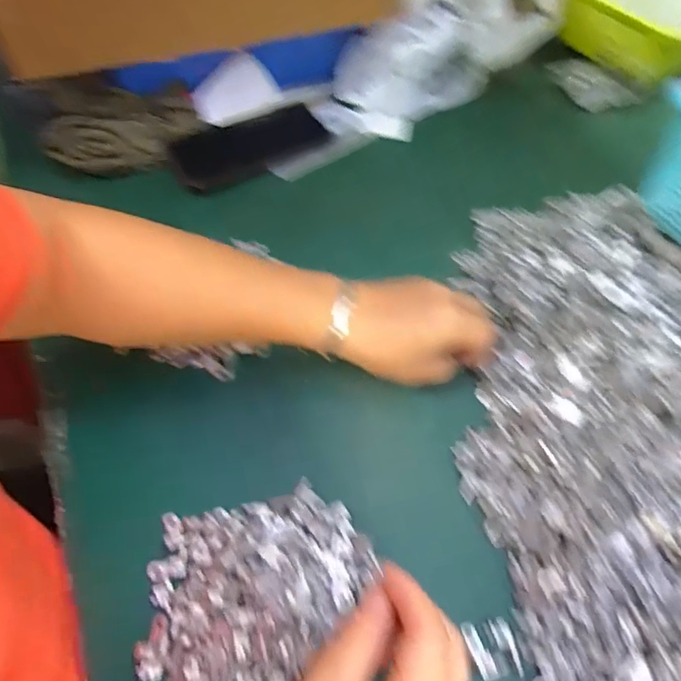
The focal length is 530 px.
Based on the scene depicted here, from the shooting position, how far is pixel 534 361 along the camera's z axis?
1.254 feet

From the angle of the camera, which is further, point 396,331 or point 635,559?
point 396,331

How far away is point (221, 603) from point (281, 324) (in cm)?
16.6

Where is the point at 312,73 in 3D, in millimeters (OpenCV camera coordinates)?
(-32, -298, 590)

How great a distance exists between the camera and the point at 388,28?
0.54 metres

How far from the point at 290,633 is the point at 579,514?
0.587 ft

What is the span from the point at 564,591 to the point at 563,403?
0.11m

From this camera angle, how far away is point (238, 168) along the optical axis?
51.8cm

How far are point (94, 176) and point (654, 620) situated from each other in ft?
1.88

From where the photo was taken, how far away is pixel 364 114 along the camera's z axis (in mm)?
618

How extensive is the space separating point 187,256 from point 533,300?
245 millimetres

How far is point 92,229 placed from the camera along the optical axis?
31.7cm

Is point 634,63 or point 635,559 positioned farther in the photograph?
point 634,63

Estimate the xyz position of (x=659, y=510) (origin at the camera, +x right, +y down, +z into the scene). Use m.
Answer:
(0.172, 0.091, 0.284)

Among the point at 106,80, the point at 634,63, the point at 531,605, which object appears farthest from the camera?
the point at 634,63

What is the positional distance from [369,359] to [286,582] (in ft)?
0.48

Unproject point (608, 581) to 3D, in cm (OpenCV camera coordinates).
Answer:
(14.5, 13.1, 28.7)

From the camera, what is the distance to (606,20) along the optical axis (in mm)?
594

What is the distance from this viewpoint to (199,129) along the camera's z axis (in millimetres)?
561

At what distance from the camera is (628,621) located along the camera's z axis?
0.28m

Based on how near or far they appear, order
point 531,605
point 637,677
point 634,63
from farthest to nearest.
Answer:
1. point 634,63
2. point 531,605
3. point 637,677

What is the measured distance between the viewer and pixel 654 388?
31.2cm

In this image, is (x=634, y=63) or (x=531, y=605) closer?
(x=531, y=605)
